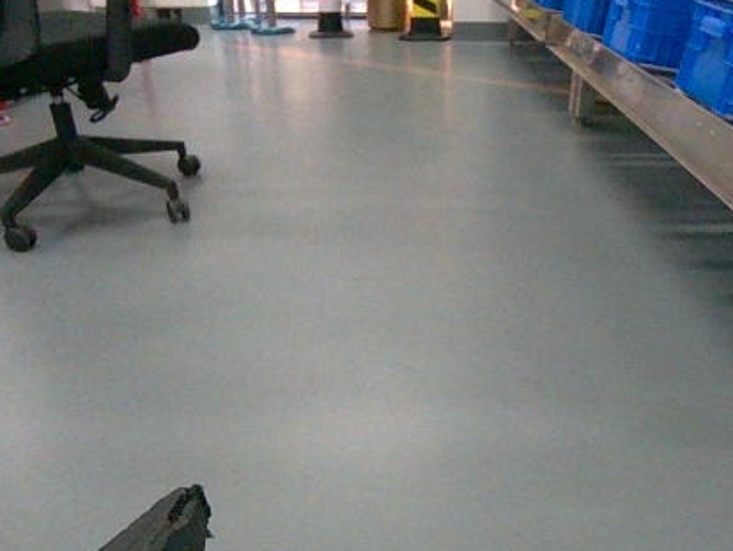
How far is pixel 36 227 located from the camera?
1.828 m

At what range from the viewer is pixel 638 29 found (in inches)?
62.58

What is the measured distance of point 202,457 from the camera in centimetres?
99.3

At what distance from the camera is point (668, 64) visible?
1587 mm

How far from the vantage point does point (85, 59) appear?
5.496ft

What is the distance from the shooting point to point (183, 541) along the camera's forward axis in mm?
93

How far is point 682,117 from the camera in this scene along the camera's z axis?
1252 mm

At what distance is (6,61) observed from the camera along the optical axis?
1589mm

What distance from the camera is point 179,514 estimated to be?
0.093 metres
